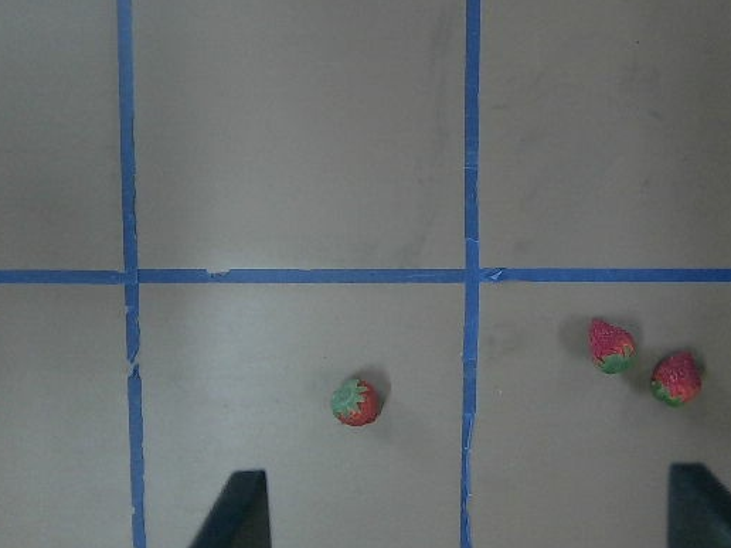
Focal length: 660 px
How deep is the red strawberry at (612, 343) relative to the fingertips, in the gripper's pointing direction?

It's 0.283 metres.

Compared with the jaws, is the red strawberry at (612, 343) on the left or the right?

Right, that's it.

